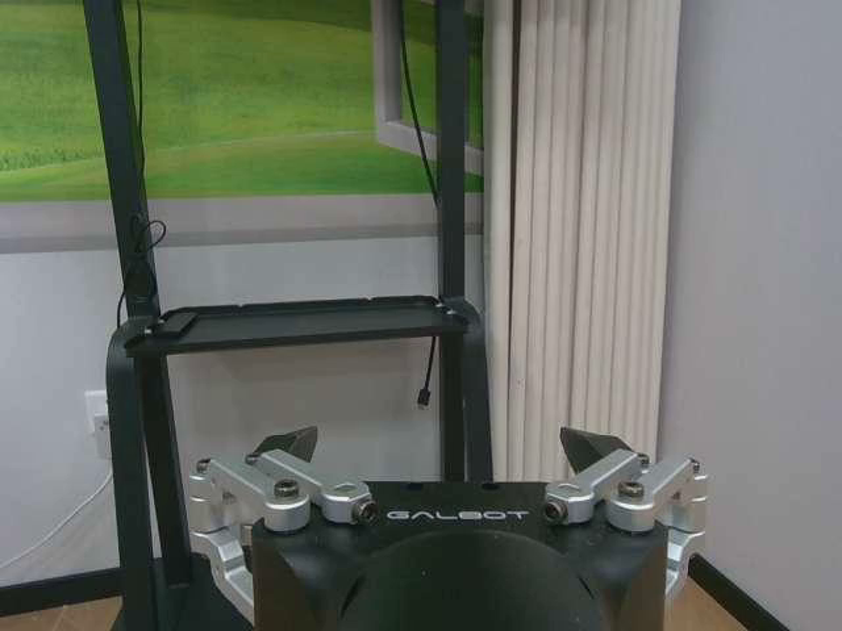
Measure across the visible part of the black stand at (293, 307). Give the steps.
True span: about 54.6 cm
Edges: (129, 316), (464, 299)
Span in pixels = sqrt((464 - 129)^2 + (316 - 299)^2) = 335 px
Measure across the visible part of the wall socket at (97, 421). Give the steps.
True span: about 12.8 cm
Edges: (95, 391), (101, 458)
Span in pixels = sqrt((101 - 95)^2 + (458 - 391)^2) = 67 px
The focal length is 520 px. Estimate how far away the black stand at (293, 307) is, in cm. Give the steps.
Distance = focal length * true span / span in pixels = 520 * 54.6 / 335 = 84.8 cm
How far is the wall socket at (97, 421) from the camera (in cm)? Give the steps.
Distance = focal length * true span / span in pixels = 520 * 12.8 / 67 = 99.3 cm
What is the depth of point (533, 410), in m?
1.005
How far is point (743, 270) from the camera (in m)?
0.885
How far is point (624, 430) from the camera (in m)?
1.060
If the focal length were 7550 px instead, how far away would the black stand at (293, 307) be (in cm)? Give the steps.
Distance = focal length * true span / span in pixels = 7550 * 54.6 / 335 = 1230.5 cm
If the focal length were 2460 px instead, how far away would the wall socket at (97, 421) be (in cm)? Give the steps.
Distance = focal length * true span / span in pixels = 2460 * 12.8 / 67 = 470.0 cm
